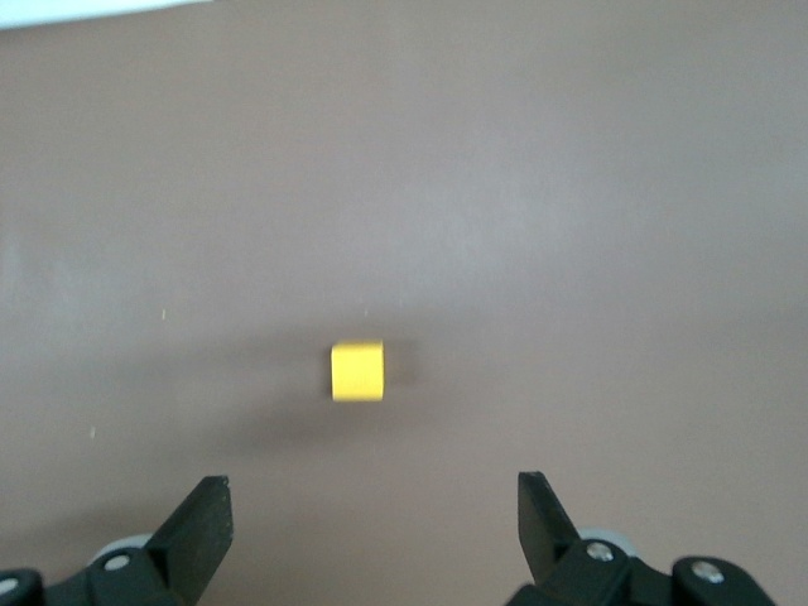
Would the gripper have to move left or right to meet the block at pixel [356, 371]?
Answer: Left
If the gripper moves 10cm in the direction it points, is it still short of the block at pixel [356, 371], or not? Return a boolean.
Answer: True
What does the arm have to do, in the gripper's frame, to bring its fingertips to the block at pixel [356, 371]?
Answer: 3.6cm left / 4.4cm down / 31.8cm forward
